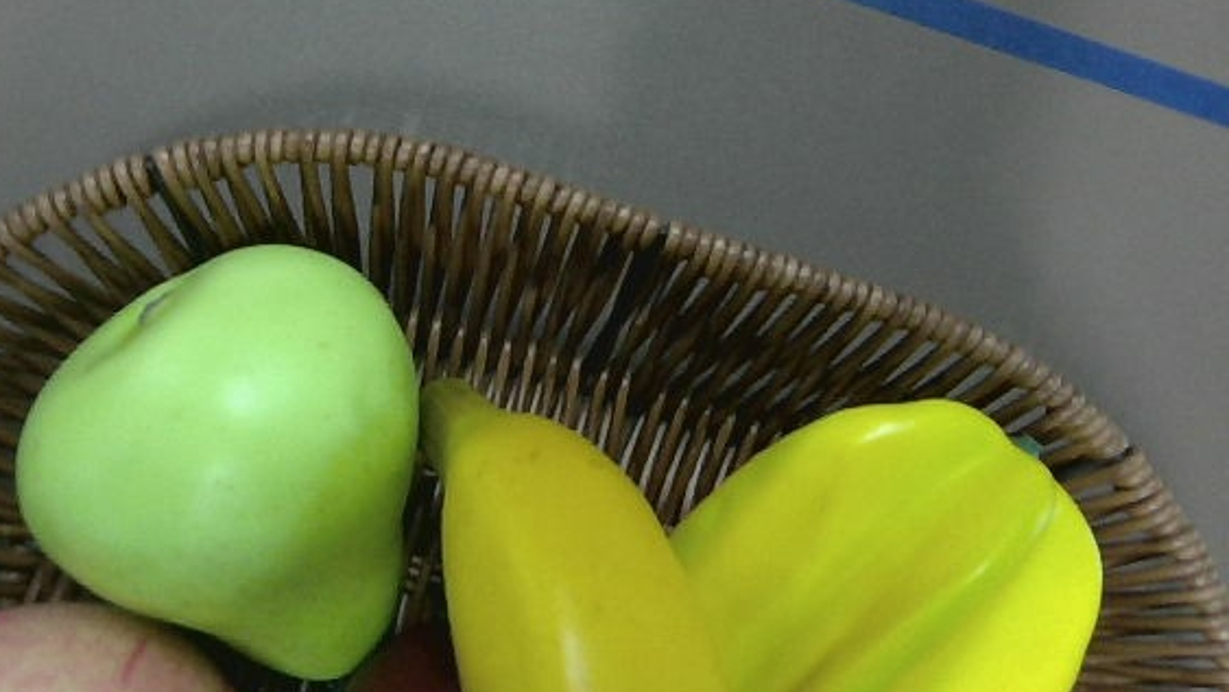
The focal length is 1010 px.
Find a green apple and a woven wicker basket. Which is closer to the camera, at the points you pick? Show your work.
Green apple: pixel (217, 446), depth ≈ 16.9 cm
Woven wicker basket: pixel (684, 343), depth ≈ 22.4 cm
Comparison: 16.9 < 22.4
Answer: green apple
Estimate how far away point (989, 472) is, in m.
0.182
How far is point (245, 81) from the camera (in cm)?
24.4
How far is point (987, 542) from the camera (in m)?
0.175
